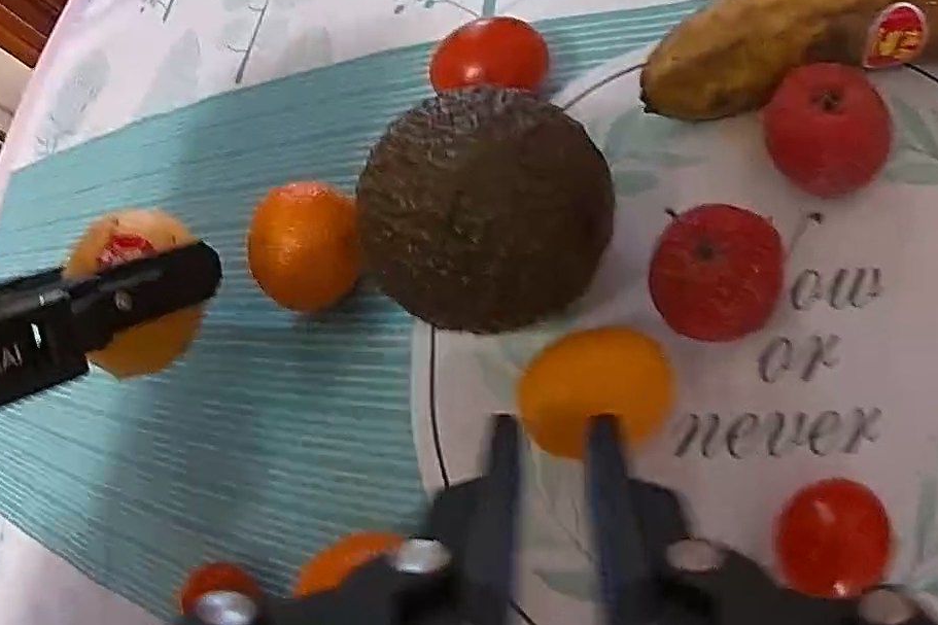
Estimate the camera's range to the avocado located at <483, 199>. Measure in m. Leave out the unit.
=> 0.127
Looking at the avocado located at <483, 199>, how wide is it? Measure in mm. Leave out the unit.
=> 60
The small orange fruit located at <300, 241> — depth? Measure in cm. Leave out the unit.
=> 17.1
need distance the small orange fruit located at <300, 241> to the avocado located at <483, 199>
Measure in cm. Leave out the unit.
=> 7.3
